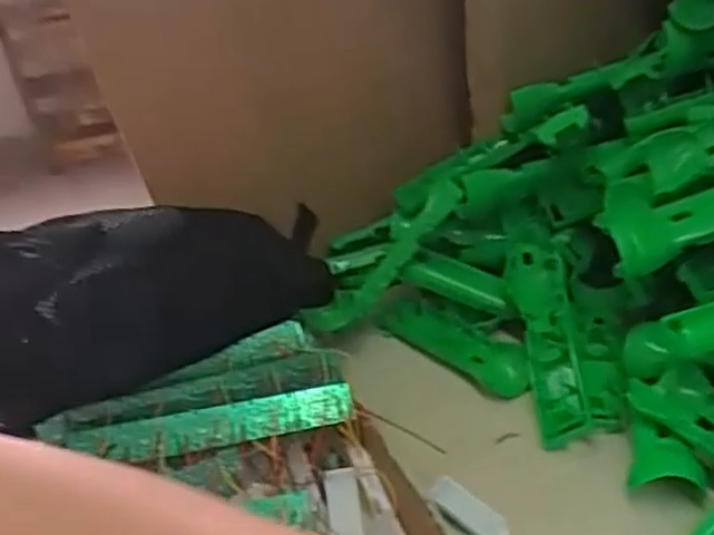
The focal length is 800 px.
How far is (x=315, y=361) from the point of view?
53.6 centimetres

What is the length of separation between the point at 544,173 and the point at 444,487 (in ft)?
0.90

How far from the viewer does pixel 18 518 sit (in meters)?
0.30

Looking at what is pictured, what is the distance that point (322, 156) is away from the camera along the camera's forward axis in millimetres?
1211

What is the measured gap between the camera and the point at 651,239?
0.52m

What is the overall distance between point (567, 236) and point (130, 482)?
430 mm

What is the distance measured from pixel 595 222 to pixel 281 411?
0.30 meters

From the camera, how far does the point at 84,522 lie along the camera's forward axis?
301mm

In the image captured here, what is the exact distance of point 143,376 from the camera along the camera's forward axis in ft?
1.66

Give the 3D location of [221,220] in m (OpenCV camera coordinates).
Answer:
(-0.085, -0.029, 0.533)

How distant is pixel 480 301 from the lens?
0.65 metres

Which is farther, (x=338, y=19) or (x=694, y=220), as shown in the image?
(x=338, y=19)

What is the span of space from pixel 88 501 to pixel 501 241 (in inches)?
17.20

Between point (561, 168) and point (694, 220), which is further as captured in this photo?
point (561, 168)

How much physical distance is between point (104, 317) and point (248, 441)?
0.370 feet

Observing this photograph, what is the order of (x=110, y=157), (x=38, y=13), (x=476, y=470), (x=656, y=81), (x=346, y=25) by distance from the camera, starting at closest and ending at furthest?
(x=476, y=470), (x=656, y=81), (x=346, y=25), (x=38, y=13), (x=110, y=157)

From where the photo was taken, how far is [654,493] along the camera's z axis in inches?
19.21

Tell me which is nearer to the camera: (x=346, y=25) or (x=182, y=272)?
(x=182, y=272)

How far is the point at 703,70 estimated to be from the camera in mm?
597

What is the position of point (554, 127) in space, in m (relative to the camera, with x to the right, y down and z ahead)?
(0.144, -0.101, 0.584)

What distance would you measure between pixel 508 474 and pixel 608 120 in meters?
0.33

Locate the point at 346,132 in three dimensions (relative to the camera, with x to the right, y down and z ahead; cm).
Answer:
(-1.0, -18.2, 113.3)

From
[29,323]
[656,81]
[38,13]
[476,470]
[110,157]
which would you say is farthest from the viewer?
[110,157]
